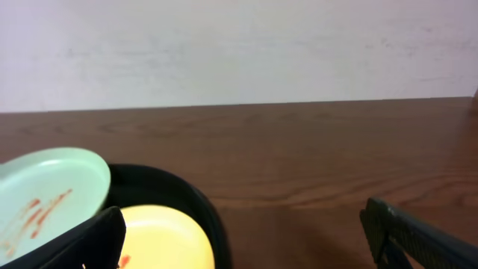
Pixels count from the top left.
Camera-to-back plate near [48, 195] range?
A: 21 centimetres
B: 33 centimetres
B
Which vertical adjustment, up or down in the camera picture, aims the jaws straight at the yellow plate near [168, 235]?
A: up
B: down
B
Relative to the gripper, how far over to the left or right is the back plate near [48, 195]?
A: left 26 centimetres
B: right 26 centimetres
A
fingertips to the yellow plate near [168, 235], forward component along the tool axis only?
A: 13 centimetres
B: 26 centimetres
A
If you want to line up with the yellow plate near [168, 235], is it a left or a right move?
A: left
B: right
A
